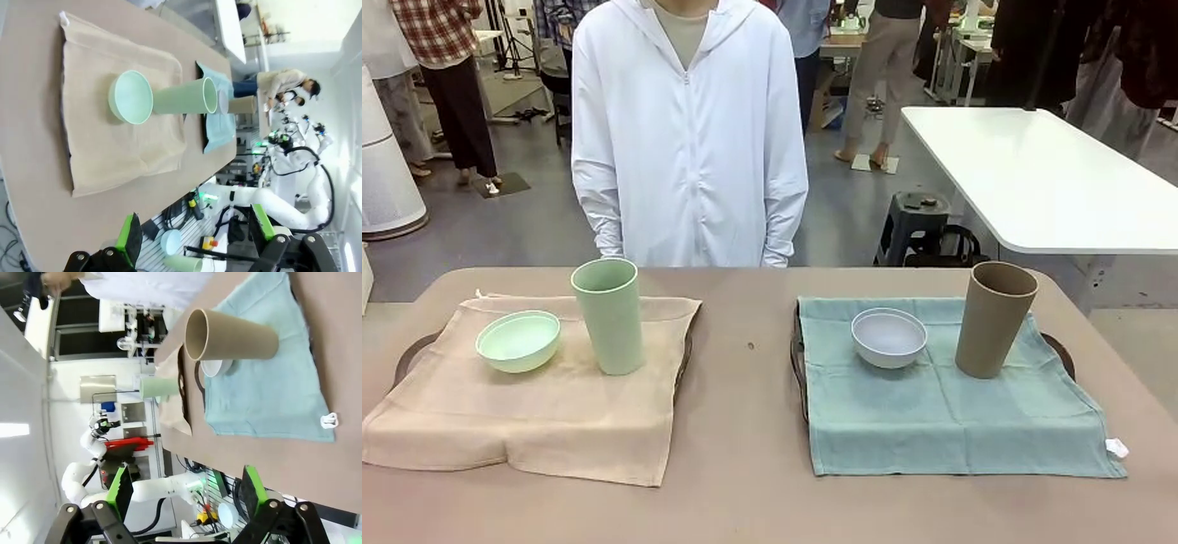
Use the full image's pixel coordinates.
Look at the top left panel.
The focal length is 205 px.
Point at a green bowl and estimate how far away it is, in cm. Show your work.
Pixel: (131, 97)
Opposite edges: (130, 69), (130, 123)
Apparent span = 123 - 69 = 54 px
Real span: about 12.1 cm
Distance = focal length * real span / apparent span = 205 * 12.1 / 54 = 45.9 cm
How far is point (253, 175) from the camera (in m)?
2.612
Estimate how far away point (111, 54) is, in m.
0.440
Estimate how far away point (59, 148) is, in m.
0.344
